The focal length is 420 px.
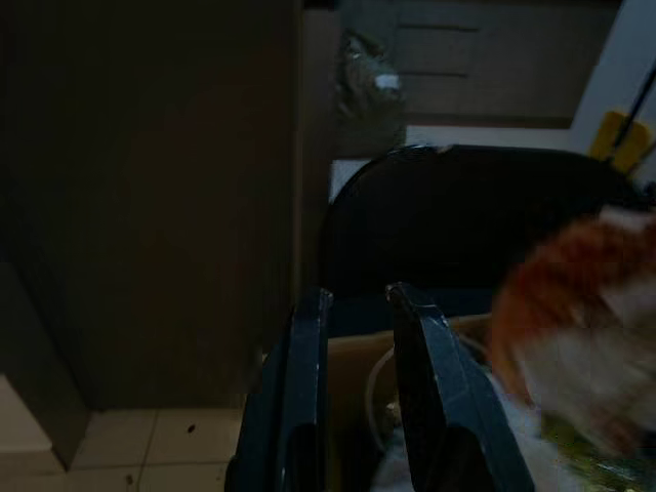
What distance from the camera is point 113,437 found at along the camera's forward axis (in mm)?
906

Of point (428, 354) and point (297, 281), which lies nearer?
point (428, 354)

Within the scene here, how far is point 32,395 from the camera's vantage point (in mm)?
731

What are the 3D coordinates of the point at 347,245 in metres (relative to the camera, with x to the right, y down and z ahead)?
(0.018, -0.002, 0.476)

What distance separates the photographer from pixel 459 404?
6.9 cm

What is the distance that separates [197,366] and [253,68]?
23.13 inches

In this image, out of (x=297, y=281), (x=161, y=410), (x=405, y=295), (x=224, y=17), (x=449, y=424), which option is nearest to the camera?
(x=449, y=424)

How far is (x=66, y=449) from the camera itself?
84.0 centimetres

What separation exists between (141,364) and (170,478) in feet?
0.812

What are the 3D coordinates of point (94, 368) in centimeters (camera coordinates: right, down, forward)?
(-46.3, 23.6, 81.2)

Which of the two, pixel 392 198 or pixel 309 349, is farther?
pixel 392 198

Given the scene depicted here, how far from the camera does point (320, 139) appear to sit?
1.866 feet

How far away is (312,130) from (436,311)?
0.500 m

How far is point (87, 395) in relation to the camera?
33.80 inches

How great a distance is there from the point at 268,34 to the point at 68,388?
78.3 centimetres

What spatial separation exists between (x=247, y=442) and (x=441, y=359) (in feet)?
0.118

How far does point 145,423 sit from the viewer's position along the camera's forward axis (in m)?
0.932

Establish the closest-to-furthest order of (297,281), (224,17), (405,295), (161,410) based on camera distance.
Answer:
(405,295) → (224,17) → (297,281) → (161,410)

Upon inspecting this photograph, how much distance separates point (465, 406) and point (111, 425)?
1.065 metres

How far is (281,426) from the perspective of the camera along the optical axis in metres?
0.067

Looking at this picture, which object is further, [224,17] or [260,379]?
[224,17]

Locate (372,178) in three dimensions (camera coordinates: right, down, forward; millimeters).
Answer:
(45, -77, 468)

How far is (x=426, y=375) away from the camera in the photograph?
0.252ft
